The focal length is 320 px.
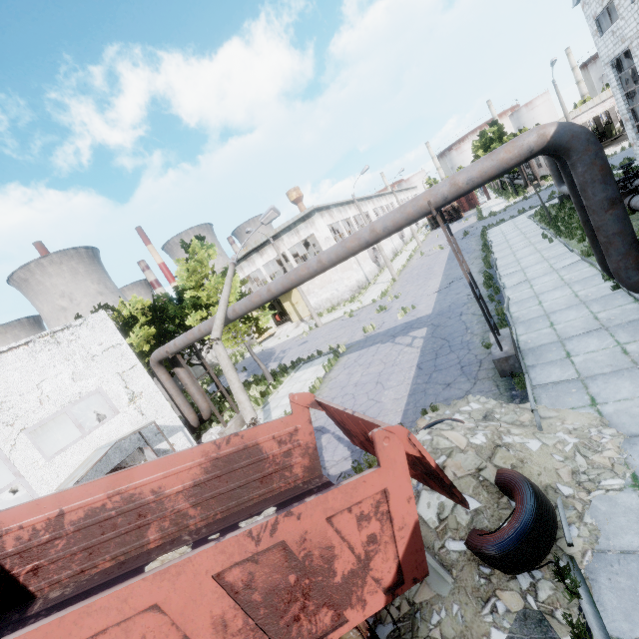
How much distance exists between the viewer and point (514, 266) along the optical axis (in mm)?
16469

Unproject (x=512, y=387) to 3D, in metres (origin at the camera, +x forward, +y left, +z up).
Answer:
(8.14, -4.92, -1.74)

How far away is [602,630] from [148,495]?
625cm

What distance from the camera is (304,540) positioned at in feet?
10.5

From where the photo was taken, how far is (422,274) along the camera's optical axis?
88.1 feet

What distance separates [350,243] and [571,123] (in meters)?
5.26

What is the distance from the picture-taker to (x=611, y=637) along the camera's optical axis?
3.56m

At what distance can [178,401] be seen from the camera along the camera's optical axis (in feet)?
51.4

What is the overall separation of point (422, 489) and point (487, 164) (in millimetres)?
6923

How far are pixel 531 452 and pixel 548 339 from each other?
492 centimetres

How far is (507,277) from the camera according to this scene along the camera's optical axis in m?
15.6

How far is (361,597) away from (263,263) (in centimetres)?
3530

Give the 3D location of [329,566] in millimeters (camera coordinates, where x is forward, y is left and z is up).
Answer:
(3307, -108, -2557)

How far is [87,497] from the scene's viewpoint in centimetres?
495

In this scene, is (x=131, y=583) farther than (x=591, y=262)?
No

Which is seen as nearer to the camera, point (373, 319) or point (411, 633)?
point (411, 633)

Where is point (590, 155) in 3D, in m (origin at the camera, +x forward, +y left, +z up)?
(6.40, -5.43, 3.29)

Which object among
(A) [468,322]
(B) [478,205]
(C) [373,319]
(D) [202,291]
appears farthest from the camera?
(B) [478,205]

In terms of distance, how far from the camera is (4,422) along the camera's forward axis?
10328mm

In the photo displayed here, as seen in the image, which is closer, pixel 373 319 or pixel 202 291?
pixel 202 291

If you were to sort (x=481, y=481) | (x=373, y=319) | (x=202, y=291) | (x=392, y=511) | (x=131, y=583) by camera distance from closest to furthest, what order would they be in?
1. (x=131, y=583)
2. (x=392, y=511)
3. (x=481, y=481)
4. (x=202, y=291)
5. (x=373, y=319)

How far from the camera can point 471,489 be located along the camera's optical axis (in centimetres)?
523

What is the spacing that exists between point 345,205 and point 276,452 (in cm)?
3766
